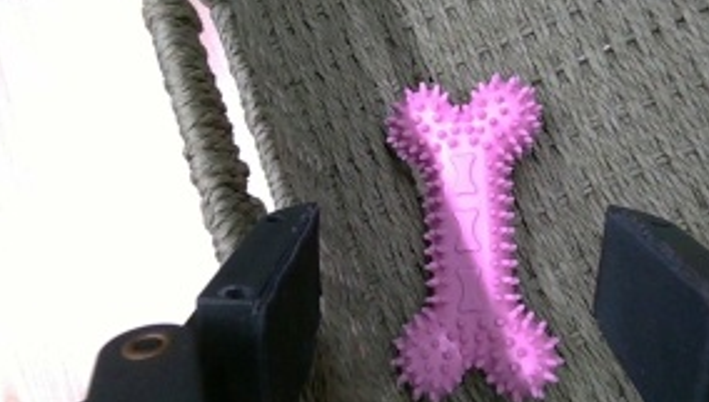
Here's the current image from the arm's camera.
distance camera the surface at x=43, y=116 11.4in
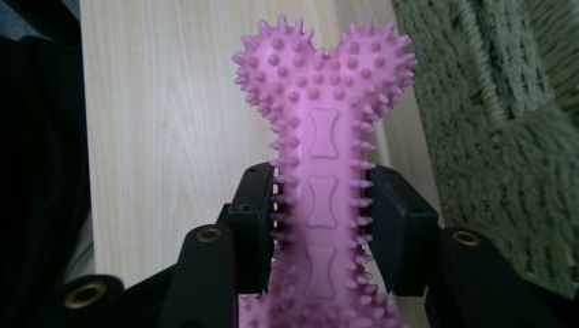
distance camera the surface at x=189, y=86 8.8in
